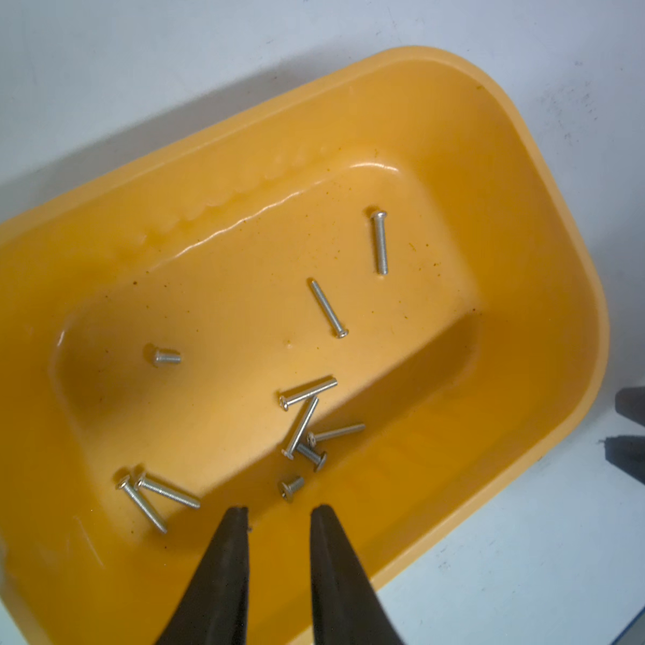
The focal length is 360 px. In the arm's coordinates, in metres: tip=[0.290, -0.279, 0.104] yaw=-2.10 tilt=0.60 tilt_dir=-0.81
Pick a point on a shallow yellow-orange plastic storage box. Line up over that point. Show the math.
Shallow yellow-orange plastic storage box: at (175, 256)
Where the gripper would land: (249, 442)
Offset right in the image ≈ -0.039 m
Offset up in the image ≈ 0.089 m
Image right, in the arm's axes = (cos(yaw), sin(yaw)) = (cos(-2.10), sin(-2.10)) = (-0.505, -0.863)
Image up, in the arm's axes = (-sin(yaw), cos(yaw)) = (0.863, -0.505)
Move = offset right · image right + offset up · image up = -0.039 · (-0.505, -0.863) + 0.089 · (0.863, -0.505) = (0.097, -0.011) m
Goal = tip + move = (0.290, -0.279) + (0.097, -0.011) = (0.387, -0.290) m
Distance to move = √(0.097² + (-0.011)²) = 0.098 m
Lined up to begin with (within 0.02 m)? 0.098 ≥ 0.02, so no
